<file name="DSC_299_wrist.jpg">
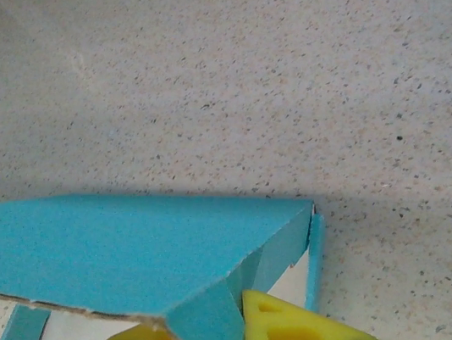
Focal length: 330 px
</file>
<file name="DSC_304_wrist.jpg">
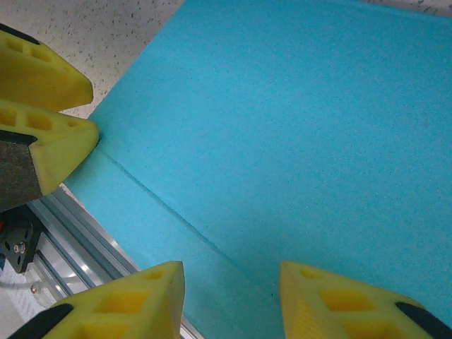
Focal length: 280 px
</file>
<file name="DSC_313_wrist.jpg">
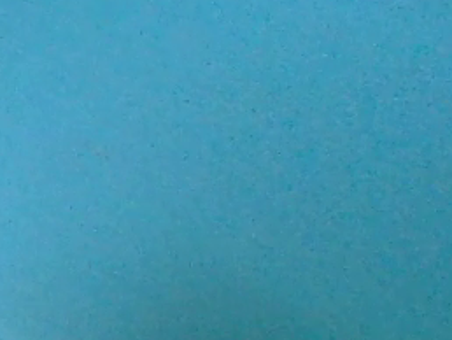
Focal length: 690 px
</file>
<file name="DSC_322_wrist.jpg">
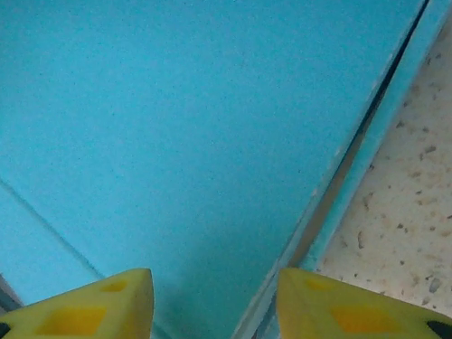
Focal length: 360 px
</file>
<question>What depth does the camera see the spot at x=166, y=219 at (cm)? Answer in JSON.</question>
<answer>{"value_cm": 11.2}</answer>
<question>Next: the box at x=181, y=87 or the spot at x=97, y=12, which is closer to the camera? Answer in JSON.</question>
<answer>{"value": "box at x=181, y=87"}</answer>
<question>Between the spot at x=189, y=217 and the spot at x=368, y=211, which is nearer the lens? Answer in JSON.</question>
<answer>{"value": "spot at x=189, y=217"}</answer>
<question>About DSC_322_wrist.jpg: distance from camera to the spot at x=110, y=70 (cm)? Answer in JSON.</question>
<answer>{"value_cm": 13.3}</answer>
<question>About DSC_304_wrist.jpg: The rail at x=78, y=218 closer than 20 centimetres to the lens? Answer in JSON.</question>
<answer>{"value": false}</answer>
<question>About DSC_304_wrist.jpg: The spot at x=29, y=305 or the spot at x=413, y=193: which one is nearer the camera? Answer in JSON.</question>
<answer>{"value": "spot at x=413, y=193"}</answer>
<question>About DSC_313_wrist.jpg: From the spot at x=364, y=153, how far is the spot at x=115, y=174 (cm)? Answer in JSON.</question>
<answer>{"value_cm": 3.7}</answer>
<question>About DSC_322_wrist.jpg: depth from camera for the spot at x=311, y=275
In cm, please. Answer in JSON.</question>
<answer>{"value_cm": 8.6}</answer>
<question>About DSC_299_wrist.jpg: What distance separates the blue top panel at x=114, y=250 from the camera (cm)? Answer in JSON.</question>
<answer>{"value_cm": 9.5}</answer>
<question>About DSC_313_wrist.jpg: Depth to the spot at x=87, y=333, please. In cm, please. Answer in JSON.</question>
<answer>{"value_cm": 10.5}</answer>
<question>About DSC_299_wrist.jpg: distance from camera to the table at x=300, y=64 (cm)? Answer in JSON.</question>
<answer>{"value_cm": 28.2}</answer>
